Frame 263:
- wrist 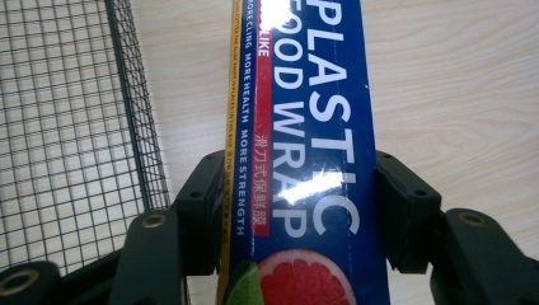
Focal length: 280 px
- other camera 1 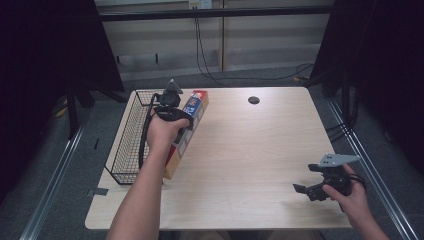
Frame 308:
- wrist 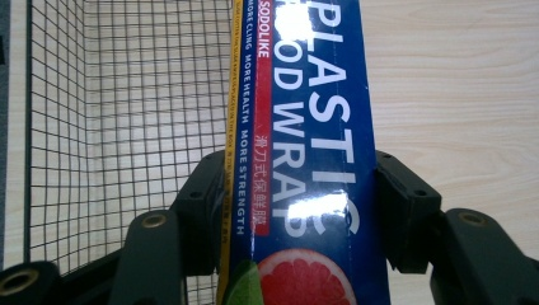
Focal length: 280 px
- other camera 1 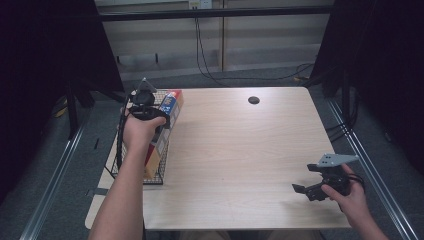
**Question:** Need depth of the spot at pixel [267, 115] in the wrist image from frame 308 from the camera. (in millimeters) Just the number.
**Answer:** 87

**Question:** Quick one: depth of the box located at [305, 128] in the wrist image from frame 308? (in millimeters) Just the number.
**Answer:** 89

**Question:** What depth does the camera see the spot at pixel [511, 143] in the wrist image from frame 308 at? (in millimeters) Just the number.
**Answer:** 307

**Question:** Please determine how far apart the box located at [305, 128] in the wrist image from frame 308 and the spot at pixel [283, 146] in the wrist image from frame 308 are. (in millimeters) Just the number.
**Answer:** 10

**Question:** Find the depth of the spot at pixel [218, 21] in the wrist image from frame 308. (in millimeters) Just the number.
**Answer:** 287

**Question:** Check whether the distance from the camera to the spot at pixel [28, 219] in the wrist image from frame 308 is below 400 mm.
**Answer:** yep

